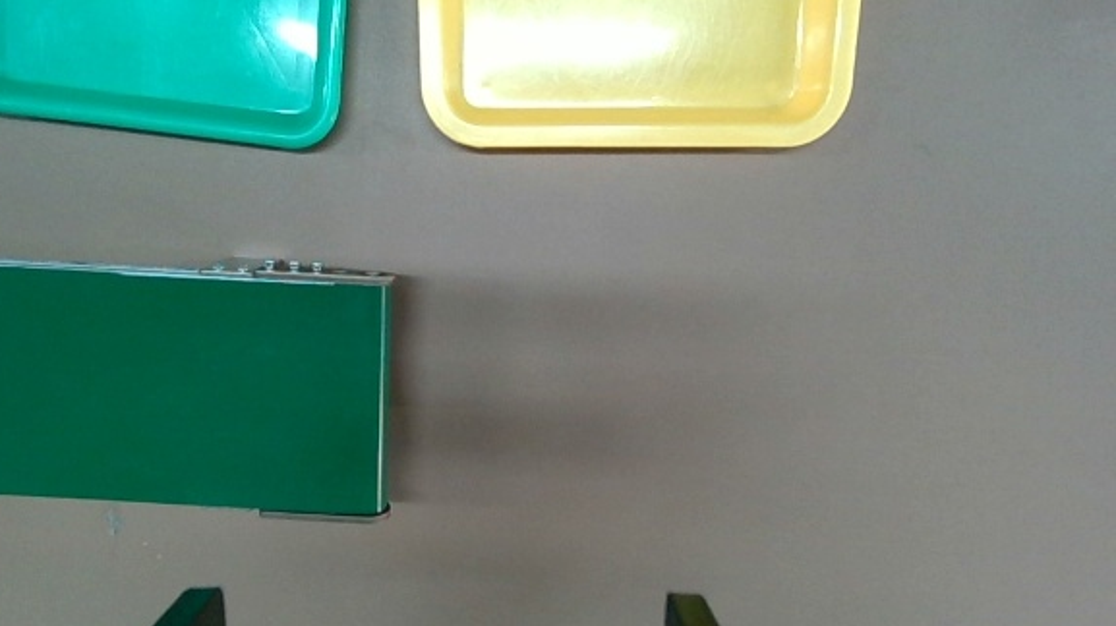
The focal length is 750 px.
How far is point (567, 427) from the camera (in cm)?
53.6
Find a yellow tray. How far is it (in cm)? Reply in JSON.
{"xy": [606, 8], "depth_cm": 47.0}
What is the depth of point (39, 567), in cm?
56.6
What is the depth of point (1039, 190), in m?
0.495
